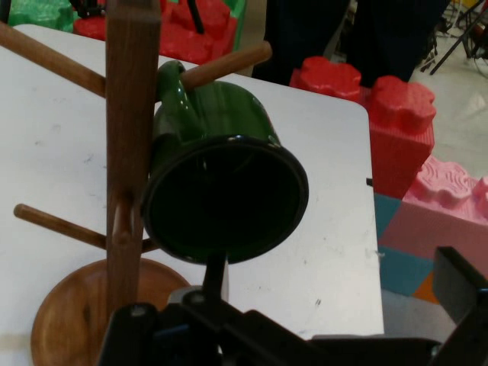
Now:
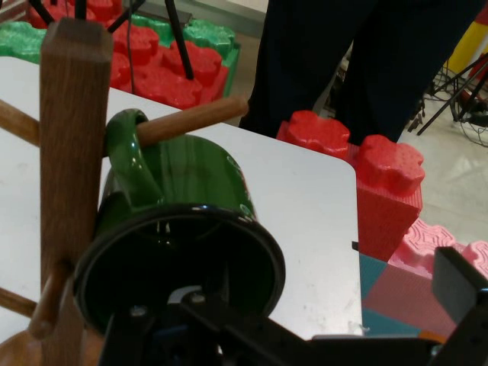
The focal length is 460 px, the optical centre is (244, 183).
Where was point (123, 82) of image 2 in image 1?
hidden
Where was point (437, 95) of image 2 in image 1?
[449, 32]
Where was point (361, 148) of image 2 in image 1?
[373, 90]
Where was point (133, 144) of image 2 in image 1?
[179, 89]
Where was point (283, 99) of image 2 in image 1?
[293, 47]
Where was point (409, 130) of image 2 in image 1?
[422, 70]
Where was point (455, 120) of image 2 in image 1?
[468, 57]
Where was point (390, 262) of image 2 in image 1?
[404, 200]
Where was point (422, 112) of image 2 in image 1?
[434, 50]
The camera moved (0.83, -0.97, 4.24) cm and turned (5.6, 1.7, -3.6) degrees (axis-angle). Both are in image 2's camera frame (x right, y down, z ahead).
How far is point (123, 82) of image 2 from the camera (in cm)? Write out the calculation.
Match in image 1: hidden, so can't triangulate
Estimated depth ≈ 90.8 cm
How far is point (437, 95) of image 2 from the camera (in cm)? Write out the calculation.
Match in image 1: (449, 32)
Lens distortion: small
Corrected for the turn = (449, 32) rotated by (-5.6, -1.7, 3.6) degrees = (435, 94)
Parallax in x = 435 − 437 = -2 px, too small to triangulate
Estimated depth ≈ 251.2 cm
